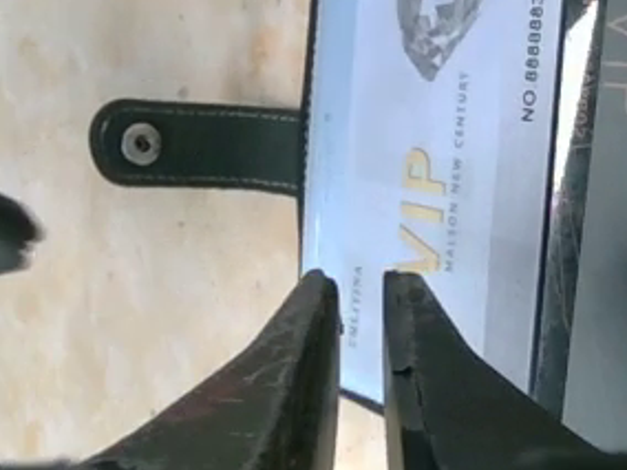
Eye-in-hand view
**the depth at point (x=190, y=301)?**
0.287m

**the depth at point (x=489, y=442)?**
0.082m

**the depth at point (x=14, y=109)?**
0.385m

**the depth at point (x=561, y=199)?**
0.164m

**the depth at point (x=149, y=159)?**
0.264m

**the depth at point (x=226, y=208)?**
0.268m

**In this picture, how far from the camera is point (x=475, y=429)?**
0.085m

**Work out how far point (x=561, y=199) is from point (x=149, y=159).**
0.134m

